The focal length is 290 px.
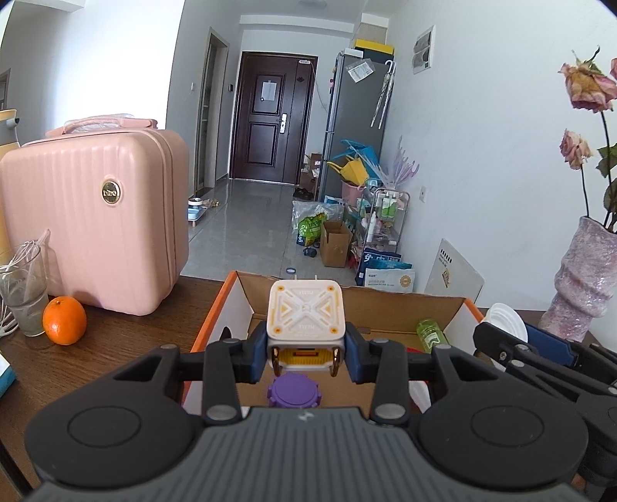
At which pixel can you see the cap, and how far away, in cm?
(504, 318), 16.5 cm

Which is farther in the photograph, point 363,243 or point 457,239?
point 363,243

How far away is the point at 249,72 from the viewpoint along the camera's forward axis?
373.7 cm

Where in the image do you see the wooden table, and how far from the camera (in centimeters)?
[115, 347], 28.4 centimeters

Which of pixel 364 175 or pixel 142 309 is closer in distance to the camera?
pixel 142 309

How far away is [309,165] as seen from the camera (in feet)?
13.074

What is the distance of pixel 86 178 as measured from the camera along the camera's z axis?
23.8 centimetres

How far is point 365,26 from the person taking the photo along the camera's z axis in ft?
8.447

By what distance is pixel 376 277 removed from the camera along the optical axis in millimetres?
1593

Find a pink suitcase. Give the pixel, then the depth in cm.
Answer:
(100, 212), 25.9 cm

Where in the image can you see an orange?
[64,319]

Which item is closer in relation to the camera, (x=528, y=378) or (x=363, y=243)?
(x=528, y=378)

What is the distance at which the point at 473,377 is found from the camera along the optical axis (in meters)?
0.079

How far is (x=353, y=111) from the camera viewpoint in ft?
8.251

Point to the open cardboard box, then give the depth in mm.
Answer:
(246,292), 368 mm

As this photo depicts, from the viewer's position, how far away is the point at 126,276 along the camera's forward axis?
0.298 m

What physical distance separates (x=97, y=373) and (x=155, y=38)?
275.9 centimetres

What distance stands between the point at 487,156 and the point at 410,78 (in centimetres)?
134.2

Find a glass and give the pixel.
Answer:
(23,297)

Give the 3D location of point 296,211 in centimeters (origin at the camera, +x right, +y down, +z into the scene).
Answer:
(-9.4, -42.1, 265.1)

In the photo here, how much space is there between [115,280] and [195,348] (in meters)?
0.167

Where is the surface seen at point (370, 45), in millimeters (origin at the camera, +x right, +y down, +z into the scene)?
(650, -2156, 2307)

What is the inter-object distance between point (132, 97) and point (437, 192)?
2569 millimetres
